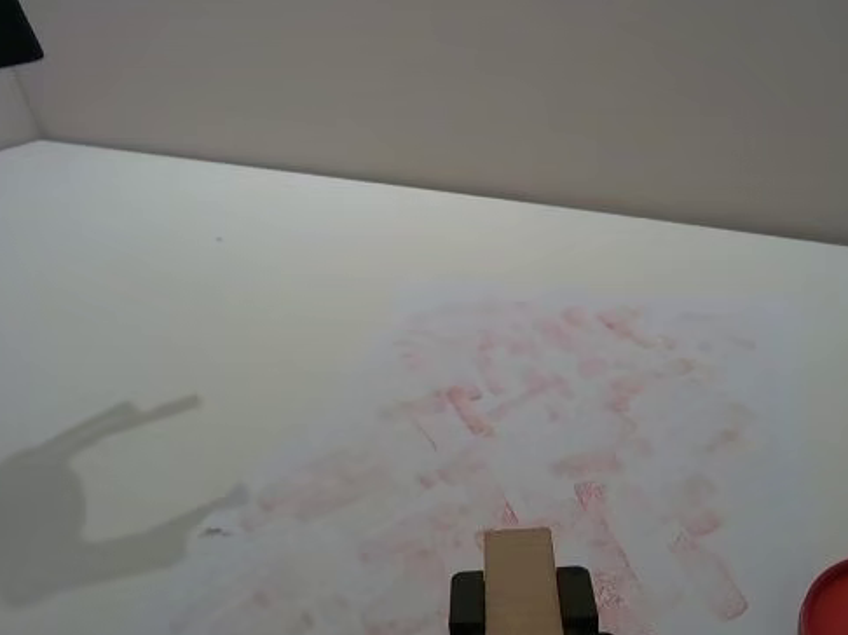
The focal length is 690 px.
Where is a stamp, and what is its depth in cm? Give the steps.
Pixel: (522, 628)
Edges: (483, 632), (563, 629)
Size in pixels = √((563 - 483)² + (632 - 629)²) = 80 px
Real size ≈ 1.7 cm
Depth = focal length · real size / size in pixels = 690 · 1.7 / 80 = 14.7 cm
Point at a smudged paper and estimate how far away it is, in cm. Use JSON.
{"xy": [522, 416], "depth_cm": 28.9}
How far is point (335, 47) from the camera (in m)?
0.52
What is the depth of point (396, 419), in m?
0.29
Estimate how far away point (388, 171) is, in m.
0.56
